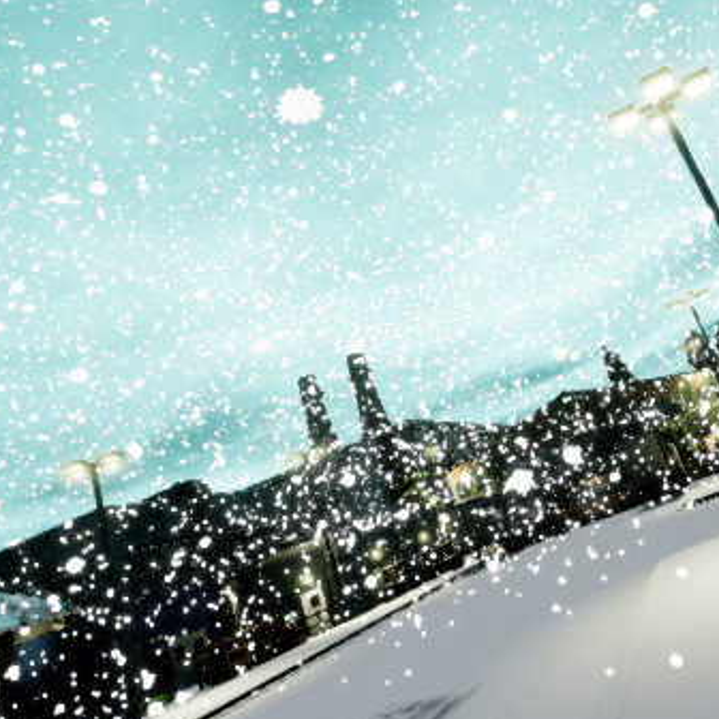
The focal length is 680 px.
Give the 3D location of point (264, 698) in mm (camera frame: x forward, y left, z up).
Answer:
(24649, 2741, -10920)

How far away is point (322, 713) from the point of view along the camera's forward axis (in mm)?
17459

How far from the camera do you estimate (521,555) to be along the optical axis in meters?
44.0

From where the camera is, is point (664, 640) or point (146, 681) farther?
point (146, 681)

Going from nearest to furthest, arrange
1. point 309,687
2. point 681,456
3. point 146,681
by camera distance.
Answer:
point 146,681
point 309,687
point 681,456

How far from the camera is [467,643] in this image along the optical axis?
61.8 ft

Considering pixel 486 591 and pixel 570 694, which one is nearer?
pixel 570 694

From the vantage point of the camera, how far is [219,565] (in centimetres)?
4500

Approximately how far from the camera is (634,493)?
177 ft

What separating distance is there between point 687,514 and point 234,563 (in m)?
29.7

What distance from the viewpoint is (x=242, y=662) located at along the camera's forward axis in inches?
1358

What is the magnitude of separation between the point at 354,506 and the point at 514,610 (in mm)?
62693

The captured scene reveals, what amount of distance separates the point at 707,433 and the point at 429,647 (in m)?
40.0

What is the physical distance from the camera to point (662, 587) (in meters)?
13.8

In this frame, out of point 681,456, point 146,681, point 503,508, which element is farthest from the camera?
point 681,456

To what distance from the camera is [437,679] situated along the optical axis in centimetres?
1571

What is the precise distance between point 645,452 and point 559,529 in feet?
61.8

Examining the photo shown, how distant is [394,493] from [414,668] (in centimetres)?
4377

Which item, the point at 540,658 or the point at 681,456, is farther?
the point at 681,456

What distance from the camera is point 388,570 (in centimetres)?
4575

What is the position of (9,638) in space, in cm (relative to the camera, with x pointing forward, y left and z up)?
(4256, 1787, -1452)

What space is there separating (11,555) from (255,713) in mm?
26420

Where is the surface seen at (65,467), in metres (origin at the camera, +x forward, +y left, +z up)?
(29.51, 10.82, -3.92)
